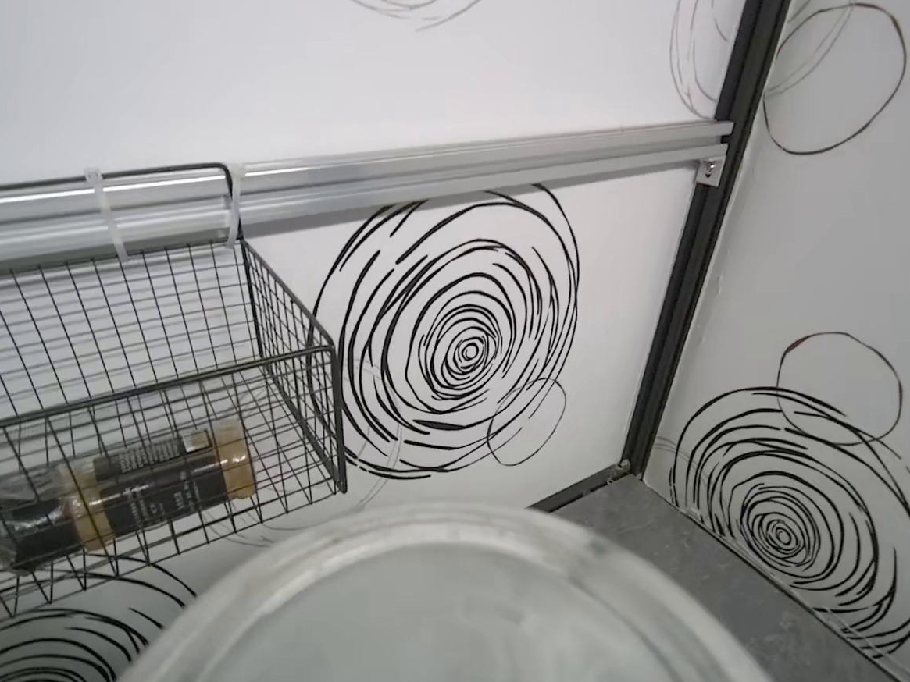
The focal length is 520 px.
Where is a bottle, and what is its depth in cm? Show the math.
Pixel: (62, 506)
Endpoints: (106, 451), (132, 533)
Apparent size = sqrt((132 - 106)**2 + (533 - 451)**2) = 86 px
Actual size ~ 3.7 cm
Depth = focal length * actual size / apparent size = 520 * 3.7 / 86 = 22.4 cm
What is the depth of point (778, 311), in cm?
58.2
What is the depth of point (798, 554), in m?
0.64
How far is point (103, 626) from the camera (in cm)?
46.9
